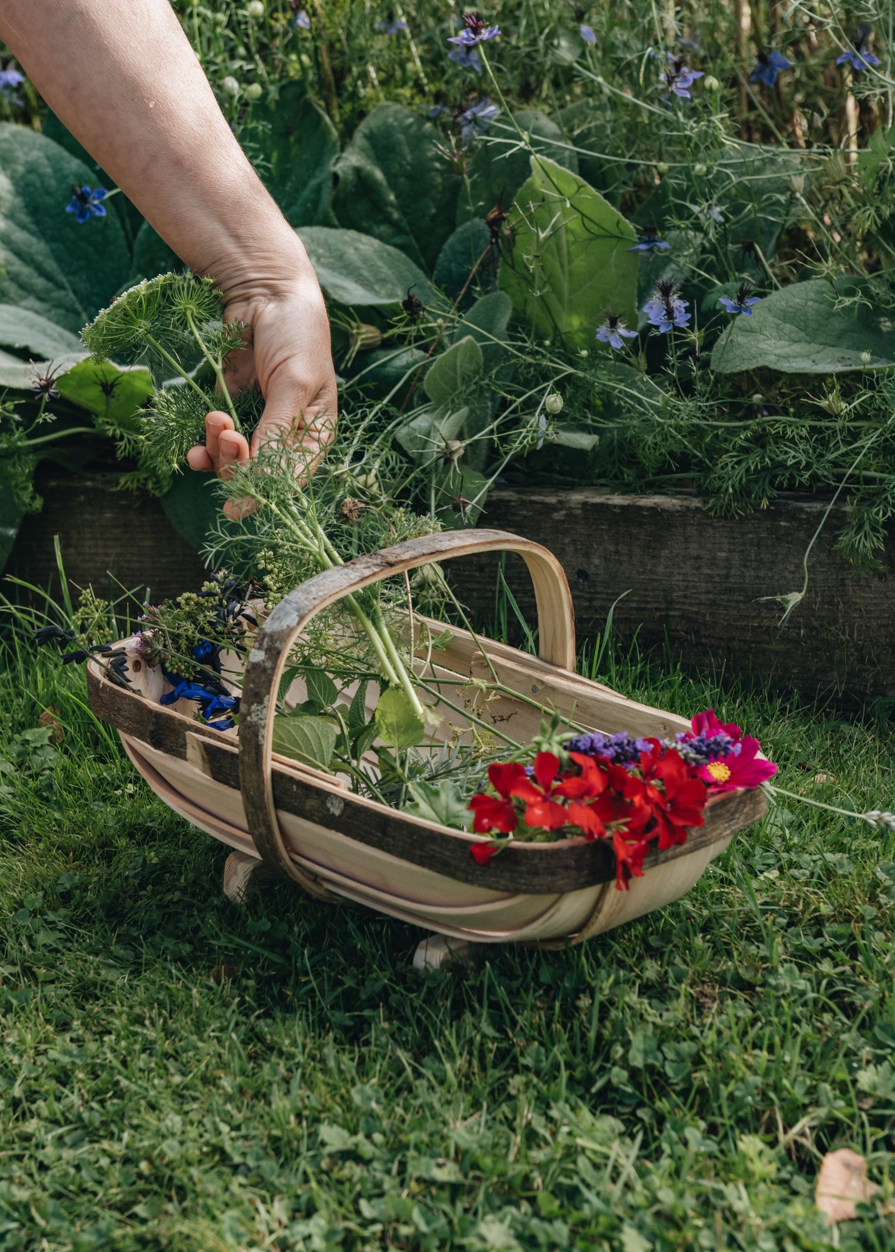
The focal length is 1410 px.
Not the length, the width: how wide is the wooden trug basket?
25.4 centimetres
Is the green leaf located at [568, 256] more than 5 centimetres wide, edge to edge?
yes
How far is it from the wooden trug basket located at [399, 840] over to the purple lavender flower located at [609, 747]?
13.0 centimetres
